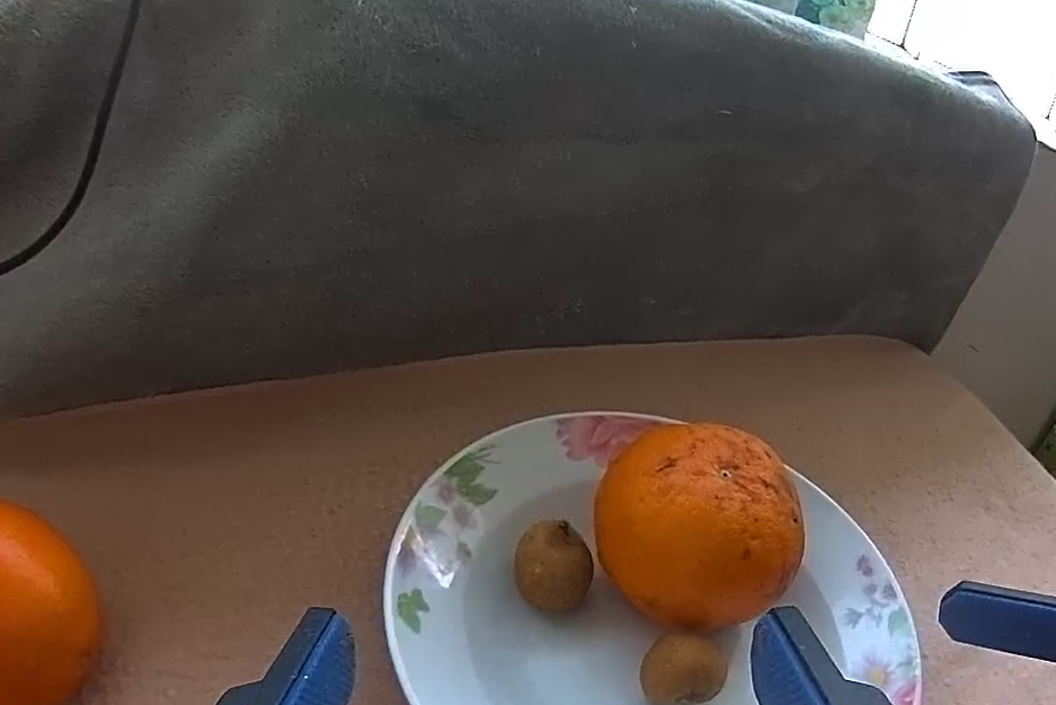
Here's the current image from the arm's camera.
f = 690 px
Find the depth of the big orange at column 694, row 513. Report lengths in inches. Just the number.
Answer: 8
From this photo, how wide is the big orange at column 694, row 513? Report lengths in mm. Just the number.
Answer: 68
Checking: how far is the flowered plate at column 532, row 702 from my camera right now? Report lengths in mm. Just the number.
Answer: 197
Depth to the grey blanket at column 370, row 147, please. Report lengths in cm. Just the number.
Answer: 21
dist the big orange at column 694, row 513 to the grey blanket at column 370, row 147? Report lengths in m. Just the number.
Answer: 0.16
